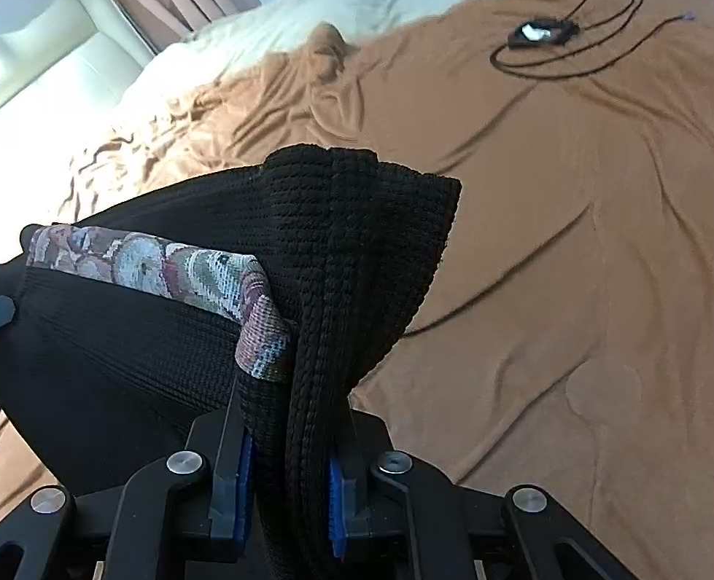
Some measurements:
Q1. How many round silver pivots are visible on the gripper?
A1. Four

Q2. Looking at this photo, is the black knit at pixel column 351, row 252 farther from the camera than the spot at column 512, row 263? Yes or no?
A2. no

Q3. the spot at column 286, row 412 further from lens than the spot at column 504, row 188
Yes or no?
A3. no

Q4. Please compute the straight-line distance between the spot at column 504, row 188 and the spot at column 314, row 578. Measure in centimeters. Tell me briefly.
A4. About 40 centimeters apart.

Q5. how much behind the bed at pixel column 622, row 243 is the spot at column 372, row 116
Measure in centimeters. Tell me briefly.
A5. Looks like 28 centimeters.

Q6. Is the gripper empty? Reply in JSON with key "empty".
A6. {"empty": false}

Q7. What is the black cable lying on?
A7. The black cable is lying on the tan-orange blanket.

